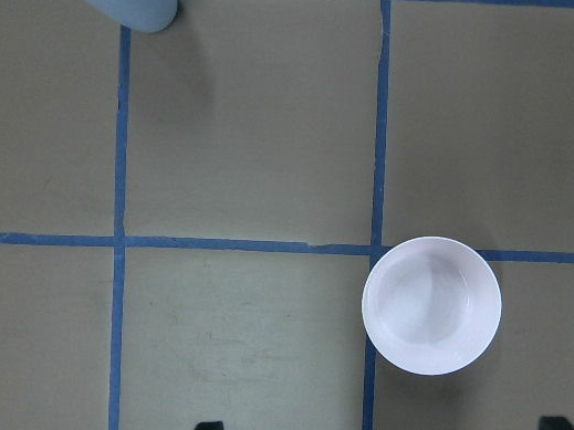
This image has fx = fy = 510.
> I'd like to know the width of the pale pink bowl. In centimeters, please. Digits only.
11.8
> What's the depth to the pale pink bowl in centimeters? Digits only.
47.4
